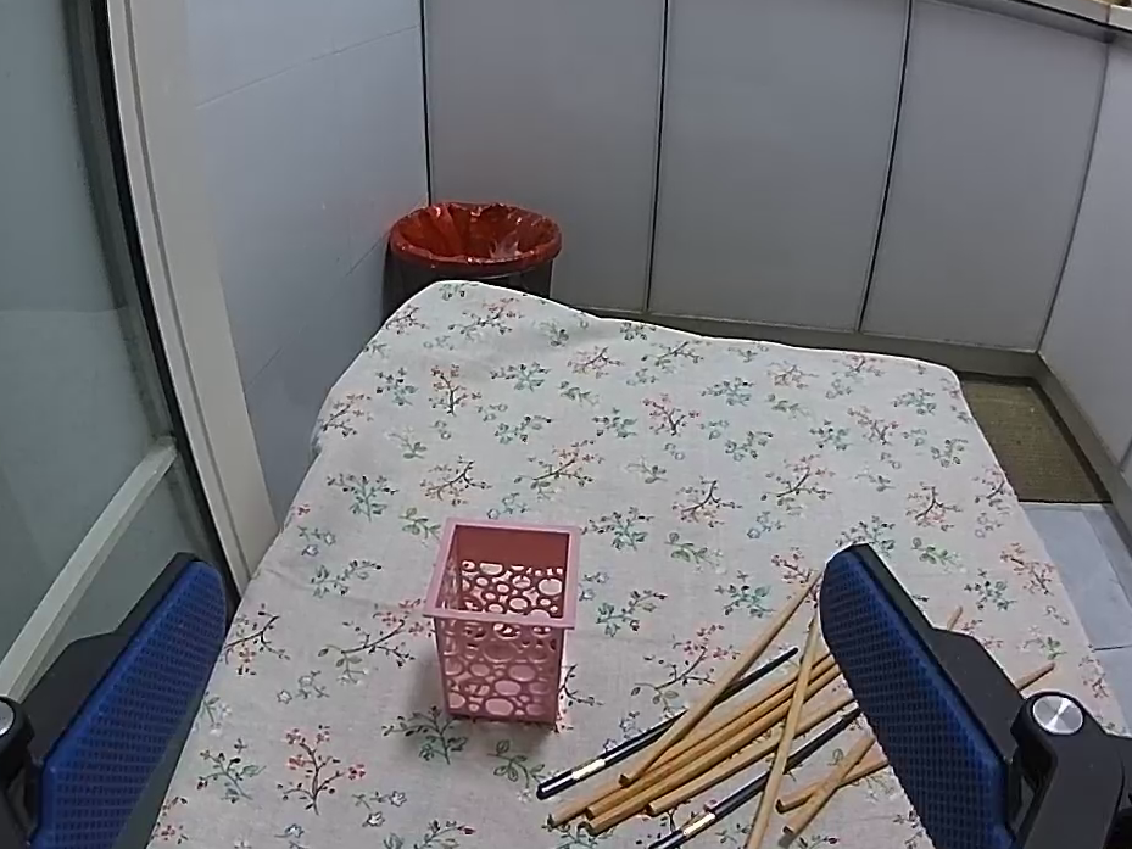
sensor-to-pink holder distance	37 cm.
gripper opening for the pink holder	7 cm.
